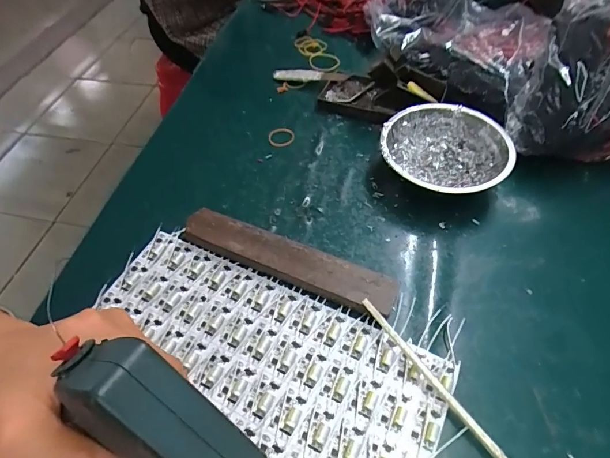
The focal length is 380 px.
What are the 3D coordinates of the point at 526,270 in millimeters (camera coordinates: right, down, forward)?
(196, 37, 337)

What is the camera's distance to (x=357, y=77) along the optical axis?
484 mm

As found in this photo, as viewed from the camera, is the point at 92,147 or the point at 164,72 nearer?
the point at 164,72

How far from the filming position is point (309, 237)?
37.2cm

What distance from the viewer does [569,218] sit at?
1.224 ft

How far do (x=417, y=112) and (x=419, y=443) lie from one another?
319 mm

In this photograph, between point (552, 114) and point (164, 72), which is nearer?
point (552, 114)

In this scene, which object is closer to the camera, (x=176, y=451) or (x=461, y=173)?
(x=176, y=451)

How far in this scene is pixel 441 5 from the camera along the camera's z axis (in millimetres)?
532

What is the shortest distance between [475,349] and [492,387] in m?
0.029

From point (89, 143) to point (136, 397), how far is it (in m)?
1.628

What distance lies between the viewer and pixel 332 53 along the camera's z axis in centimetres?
53.2

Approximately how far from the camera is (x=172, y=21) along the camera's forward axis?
0.804m

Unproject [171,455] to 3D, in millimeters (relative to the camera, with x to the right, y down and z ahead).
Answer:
(-50, 85, 142)

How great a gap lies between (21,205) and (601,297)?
5.417ft

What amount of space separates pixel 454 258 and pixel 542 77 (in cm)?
20.7

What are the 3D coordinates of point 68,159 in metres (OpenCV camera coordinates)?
(-0.914, -0.268, 1.473)

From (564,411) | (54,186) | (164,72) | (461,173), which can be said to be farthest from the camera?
(54,186)

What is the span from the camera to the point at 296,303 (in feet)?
1.075

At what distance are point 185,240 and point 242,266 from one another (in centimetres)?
6.6

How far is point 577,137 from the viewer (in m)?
0.362

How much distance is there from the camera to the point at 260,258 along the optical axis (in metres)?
0.338

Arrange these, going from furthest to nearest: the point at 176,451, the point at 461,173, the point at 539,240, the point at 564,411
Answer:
the point at 461,173, the point at 539,240, the point at 564,411, the point at 176,451
